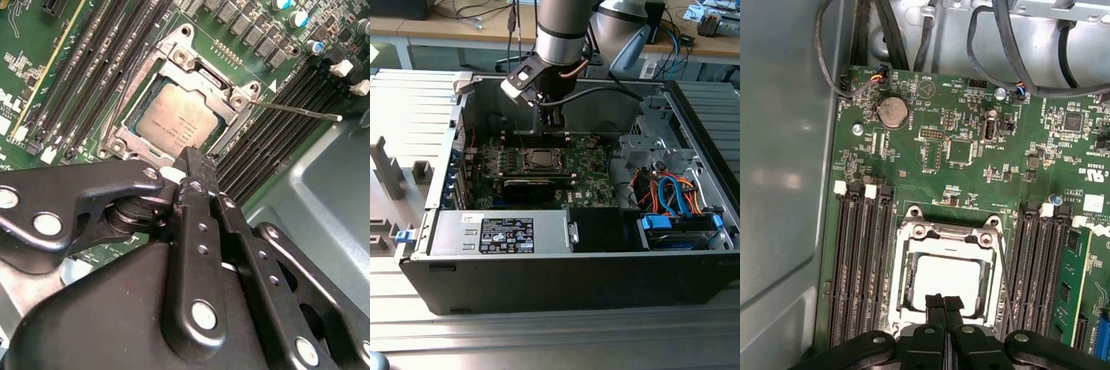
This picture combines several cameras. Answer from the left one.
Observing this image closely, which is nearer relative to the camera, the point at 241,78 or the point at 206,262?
the point at 206,262

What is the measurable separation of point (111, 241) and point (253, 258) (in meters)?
0.05

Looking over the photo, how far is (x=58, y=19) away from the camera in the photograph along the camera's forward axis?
0.17 metres

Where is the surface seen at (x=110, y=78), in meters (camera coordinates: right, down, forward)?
(-0.046, -0.065, 0.185)

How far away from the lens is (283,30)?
0.603 ft

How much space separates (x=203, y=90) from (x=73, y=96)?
81 mm

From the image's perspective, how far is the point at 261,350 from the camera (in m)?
0.07

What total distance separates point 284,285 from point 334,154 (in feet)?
0.51

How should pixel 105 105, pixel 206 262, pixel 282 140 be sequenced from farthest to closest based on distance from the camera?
pixel 282 140 > pixel 105 105 > pixel 206 262

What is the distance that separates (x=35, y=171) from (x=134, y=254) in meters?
0.04

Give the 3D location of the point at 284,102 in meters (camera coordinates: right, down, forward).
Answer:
(0.066, -0.055, 0.203)

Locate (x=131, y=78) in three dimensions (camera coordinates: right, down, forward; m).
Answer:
(-0.033, -0.066, 0.187)

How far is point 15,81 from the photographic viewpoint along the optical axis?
0.18 m

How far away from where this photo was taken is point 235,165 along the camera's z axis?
224 millimetres

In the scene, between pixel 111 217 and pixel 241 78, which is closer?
pixel 111 217

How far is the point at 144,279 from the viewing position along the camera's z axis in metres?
0.07

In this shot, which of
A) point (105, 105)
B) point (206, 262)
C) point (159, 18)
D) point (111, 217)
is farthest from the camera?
point (105, 105)

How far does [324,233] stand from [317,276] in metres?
0.08

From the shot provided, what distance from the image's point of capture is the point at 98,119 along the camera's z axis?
0.20 meters

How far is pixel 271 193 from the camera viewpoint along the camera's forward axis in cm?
23.5

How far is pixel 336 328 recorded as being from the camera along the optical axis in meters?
0.09

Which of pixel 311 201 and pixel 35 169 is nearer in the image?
pixel 35 169

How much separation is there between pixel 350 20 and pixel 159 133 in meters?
0.13
